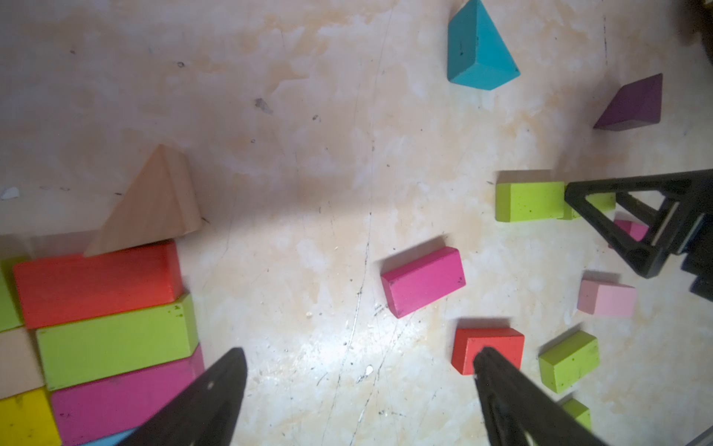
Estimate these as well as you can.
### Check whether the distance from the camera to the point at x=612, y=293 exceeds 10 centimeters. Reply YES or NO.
YES

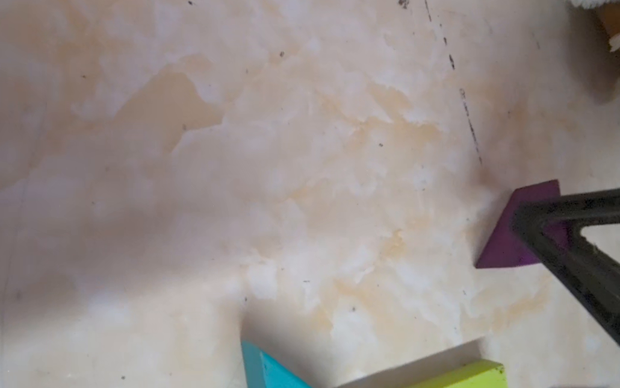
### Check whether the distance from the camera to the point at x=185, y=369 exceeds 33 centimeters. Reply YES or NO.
NO

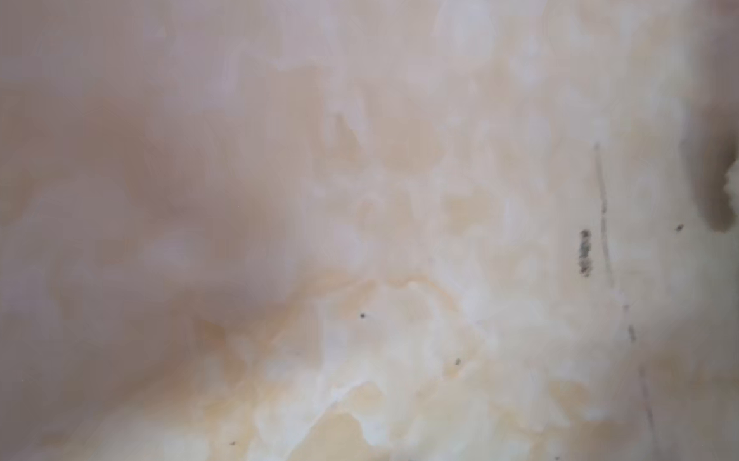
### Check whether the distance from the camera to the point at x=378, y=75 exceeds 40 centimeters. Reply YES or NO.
NO

